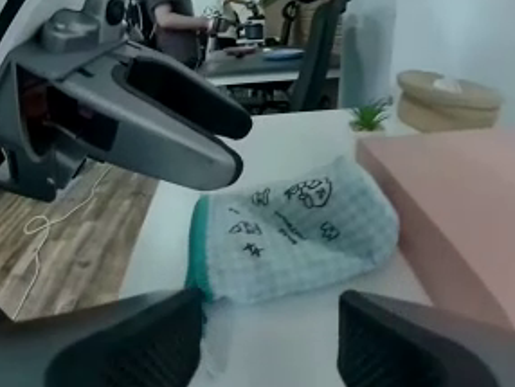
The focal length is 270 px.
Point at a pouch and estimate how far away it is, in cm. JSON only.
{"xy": [294, 229], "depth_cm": 24.2}
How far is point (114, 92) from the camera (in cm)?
12.1
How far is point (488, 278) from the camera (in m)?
0.127
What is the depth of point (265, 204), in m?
0.258
